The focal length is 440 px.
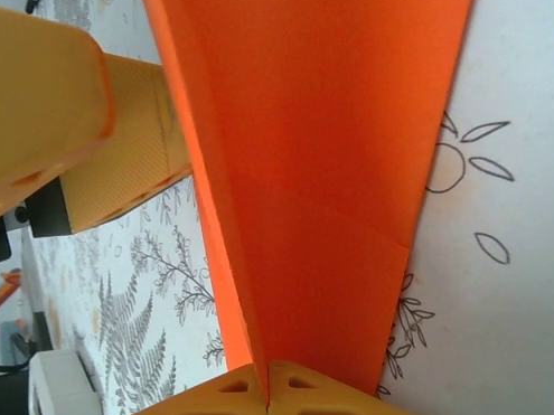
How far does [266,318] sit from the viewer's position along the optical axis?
8.8cm

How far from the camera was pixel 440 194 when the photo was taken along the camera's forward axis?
7.0 centimetres

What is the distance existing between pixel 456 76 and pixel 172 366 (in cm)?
14.2

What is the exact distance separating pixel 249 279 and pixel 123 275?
0.149 meters

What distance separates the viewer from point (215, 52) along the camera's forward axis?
8.0cm

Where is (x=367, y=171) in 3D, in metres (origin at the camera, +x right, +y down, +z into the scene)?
(0.016, -0.006, 0.076)

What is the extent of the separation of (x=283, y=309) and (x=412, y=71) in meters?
0.049

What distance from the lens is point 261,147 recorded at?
83 mm

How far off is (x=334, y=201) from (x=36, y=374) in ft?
0.981

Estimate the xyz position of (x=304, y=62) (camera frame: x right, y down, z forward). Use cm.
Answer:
(0.5, -2.5, 7.8)

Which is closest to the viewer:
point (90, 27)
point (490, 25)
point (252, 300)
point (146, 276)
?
point (490, 25)

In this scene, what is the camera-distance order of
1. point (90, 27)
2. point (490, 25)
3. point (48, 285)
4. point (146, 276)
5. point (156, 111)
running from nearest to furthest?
point (490, 25) → point (156, 111) → point (146, 276) → point (90, 27) → point (48, 285)

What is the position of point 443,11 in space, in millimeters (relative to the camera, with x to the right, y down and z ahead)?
(25, -29, 67)

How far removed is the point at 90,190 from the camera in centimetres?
12.8

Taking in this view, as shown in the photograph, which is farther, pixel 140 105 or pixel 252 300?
pixel 140 105

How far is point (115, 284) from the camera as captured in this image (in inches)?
8.91

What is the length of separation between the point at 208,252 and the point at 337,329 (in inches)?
2.33

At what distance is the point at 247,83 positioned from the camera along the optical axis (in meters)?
0.081

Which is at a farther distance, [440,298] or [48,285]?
[48,285]

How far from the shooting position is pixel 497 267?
0.063 m

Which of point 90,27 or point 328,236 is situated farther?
point 90,27

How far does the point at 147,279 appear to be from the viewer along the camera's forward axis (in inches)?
7.32

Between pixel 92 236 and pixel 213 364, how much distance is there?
0.162m
